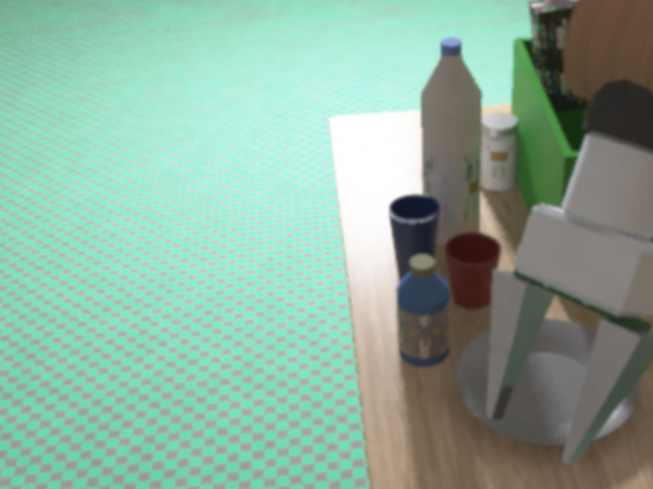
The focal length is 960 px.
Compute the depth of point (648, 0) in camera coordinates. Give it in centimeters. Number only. 62
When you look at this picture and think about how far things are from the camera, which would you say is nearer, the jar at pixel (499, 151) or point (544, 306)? point (544, 306)
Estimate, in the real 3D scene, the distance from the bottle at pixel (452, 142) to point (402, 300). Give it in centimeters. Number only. 27
